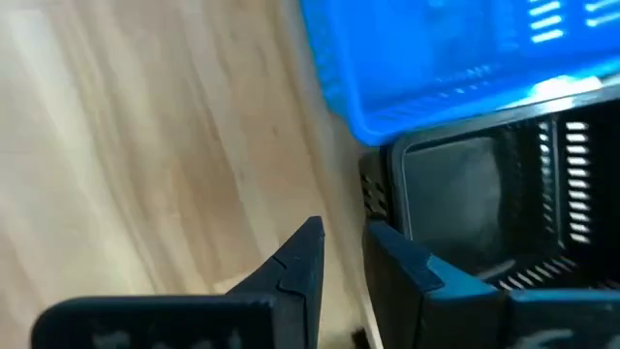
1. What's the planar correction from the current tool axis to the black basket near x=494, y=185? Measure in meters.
right by 0.130 and down by 0.039
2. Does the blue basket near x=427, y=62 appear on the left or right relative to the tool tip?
right
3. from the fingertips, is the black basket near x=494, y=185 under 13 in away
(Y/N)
Y
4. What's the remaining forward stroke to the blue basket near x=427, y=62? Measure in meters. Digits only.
0.132
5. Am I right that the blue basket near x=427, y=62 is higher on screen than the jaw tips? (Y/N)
Y
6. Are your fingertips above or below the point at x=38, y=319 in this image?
above
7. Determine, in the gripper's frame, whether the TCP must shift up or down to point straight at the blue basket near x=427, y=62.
up
